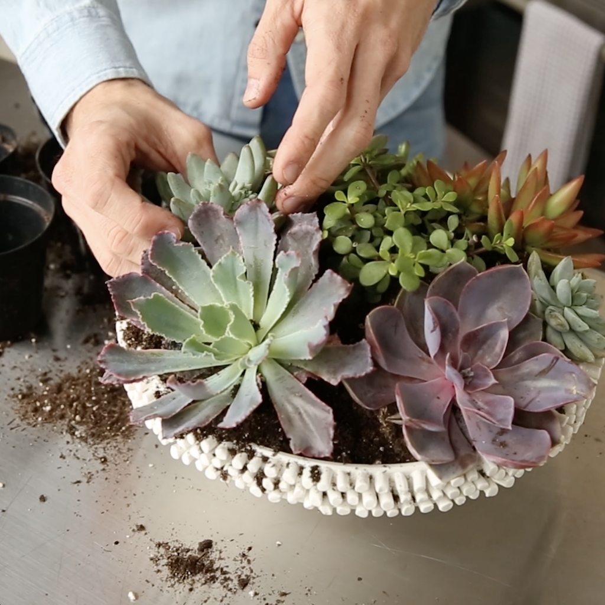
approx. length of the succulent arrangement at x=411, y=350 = 0.28 metres.
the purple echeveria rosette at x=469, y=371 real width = 0.12 metres.
